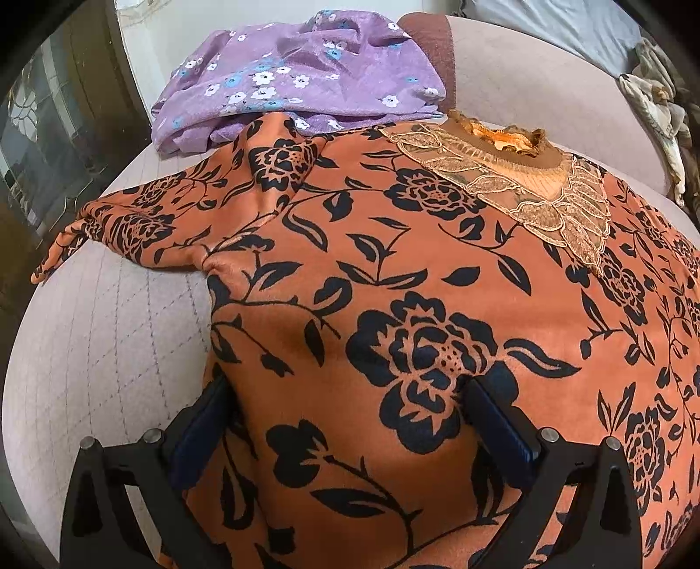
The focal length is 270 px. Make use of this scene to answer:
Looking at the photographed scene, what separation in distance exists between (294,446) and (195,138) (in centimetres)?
36.4

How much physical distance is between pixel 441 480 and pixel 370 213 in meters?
0.147

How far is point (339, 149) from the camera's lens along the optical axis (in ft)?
0.729

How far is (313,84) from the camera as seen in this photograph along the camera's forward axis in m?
0.250

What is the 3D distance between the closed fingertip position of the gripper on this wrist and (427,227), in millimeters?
94

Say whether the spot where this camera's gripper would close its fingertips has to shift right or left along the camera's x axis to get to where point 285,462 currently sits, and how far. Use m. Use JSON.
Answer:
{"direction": "left", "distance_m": 0.024}

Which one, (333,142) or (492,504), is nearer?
(492,504)

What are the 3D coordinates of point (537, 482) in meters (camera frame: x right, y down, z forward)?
(0.048, 0.047, 0.044)

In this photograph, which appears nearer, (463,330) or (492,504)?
(492,504)

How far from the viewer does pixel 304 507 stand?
7.7 cm

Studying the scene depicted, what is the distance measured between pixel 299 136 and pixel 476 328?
8.25 inches

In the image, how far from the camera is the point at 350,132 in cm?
23.9

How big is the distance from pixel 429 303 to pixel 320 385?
6.3 cm

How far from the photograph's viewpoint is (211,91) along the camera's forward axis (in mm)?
225

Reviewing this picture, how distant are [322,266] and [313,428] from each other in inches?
3.03

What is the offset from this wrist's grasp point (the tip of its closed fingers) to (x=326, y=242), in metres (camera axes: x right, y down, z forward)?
(-0.013, -0.066, 0.014)

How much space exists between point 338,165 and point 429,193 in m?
0.080

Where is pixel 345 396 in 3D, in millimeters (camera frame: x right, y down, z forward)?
(-2, 38, 101)

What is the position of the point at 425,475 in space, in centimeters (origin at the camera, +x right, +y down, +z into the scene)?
(2.9, 6.6, 8.3)

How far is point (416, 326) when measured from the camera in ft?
0.383

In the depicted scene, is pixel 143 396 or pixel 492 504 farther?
pixel 143 396

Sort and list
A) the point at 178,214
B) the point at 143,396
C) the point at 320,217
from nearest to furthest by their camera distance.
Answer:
the point at 143,396 → the point at 320,217 → the point at 178,214

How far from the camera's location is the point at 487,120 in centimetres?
33.1

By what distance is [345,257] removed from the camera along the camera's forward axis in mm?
139

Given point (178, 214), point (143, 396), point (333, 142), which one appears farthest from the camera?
point (333, 142)

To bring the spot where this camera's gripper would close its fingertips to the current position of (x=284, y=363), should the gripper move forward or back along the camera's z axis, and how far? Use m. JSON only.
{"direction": "back", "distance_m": 0.023}

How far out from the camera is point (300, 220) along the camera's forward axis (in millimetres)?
157
